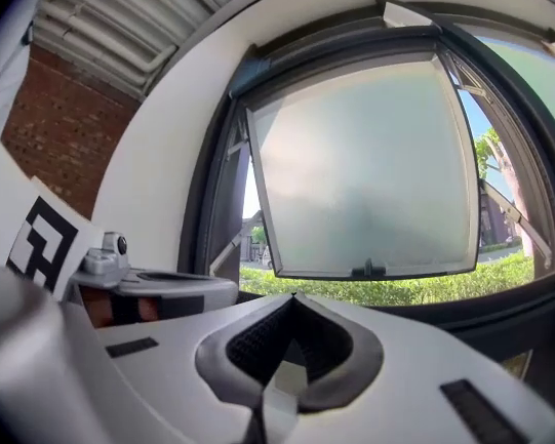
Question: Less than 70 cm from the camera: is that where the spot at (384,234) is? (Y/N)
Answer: Y.

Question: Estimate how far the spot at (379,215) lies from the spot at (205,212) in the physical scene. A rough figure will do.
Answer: 55 cm.

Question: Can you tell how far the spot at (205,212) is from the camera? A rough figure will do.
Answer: 45 cm.

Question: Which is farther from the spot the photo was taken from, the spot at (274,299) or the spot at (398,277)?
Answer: The spot at (398,277).

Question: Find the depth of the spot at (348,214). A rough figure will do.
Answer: 51 cm.

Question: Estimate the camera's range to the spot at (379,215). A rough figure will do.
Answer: 46 cm.

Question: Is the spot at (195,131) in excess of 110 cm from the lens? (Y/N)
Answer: N.

